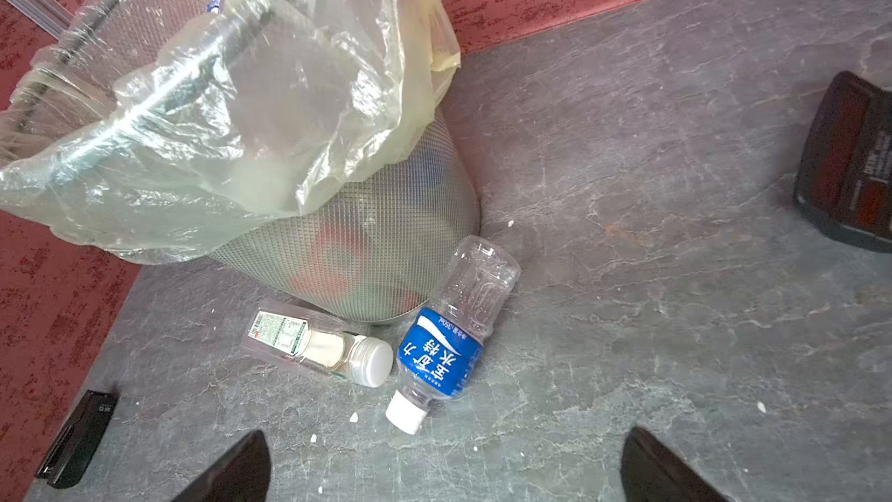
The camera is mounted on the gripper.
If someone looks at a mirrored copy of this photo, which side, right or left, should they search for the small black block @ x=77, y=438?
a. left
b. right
b.

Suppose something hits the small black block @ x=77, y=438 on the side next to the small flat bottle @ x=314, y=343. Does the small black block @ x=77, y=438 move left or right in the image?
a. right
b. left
b.

